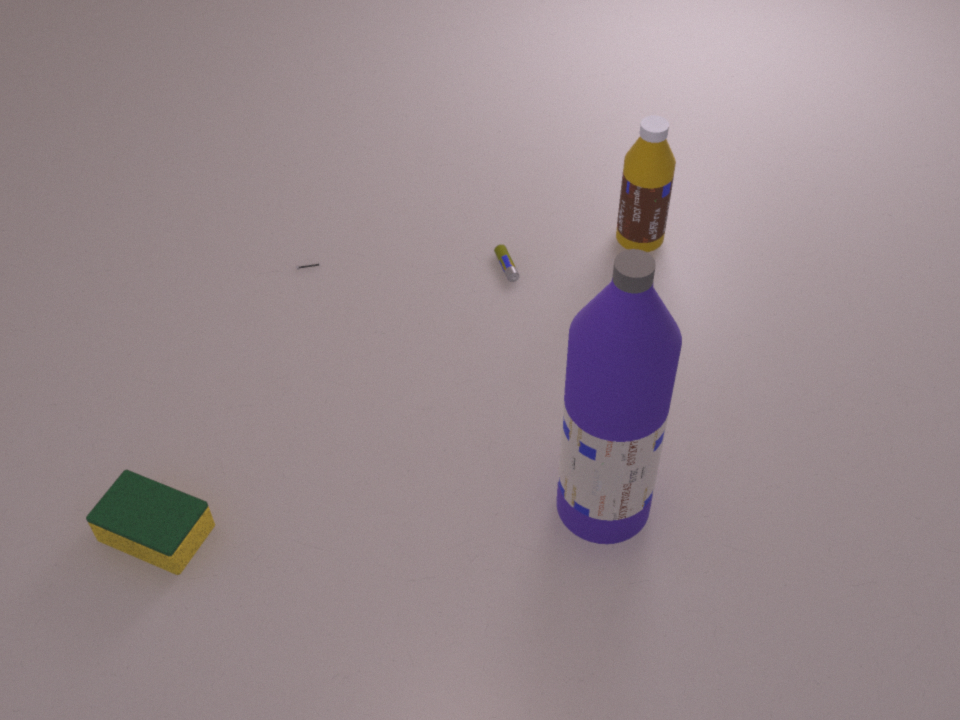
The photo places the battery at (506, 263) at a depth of 120.5 centimetres.
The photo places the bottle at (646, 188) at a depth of 116.4 centimetres.
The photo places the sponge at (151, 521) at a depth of 95.4 centimetres.
